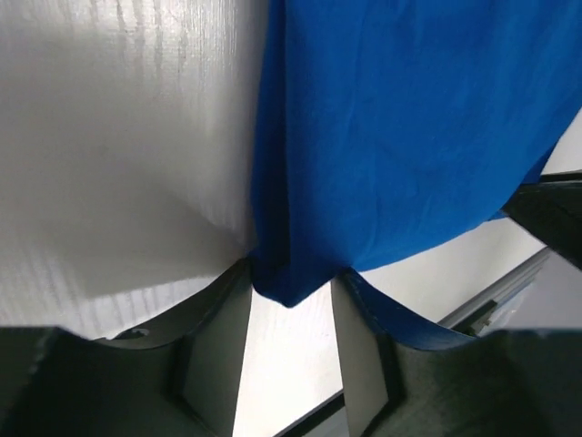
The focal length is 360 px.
The spot at pixel (x=92, y=325) is at a depth of 0.118 m.
Depth-wise, of the spot at pixel (x=499, y=279) and the spot at pixel (x=270, y=237), the nearer is the spot at pixel (x=270, y=237).
Comparing the spot at pixel (x=338, y=304) with the spot at pixel (x=393, y=412), the nearer to the camera is the spot at pixel (x=393, y=412).
The distance from the camera to the spot at pixel (x=489, y=94) is 0.171 m.
